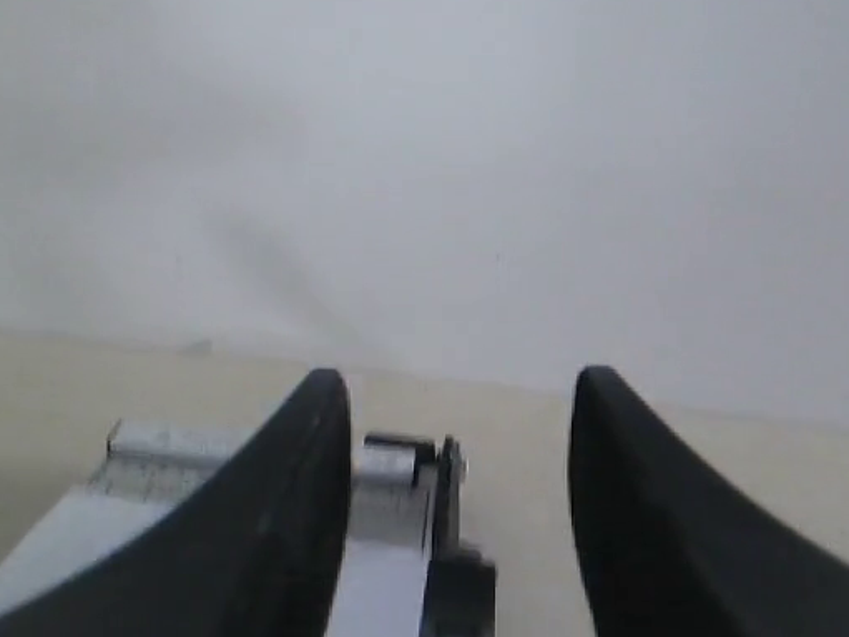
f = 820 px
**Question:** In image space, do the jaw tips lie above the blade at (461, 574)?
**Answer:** yes

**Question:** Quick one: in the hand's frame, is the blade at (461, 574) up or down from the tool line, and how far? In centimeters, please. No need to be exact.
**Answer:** 10 cm down

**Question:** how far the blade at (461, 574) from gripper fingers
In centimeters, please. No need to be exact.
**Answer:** 13 cm

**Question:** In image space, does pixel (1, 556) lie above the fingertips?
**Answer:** no

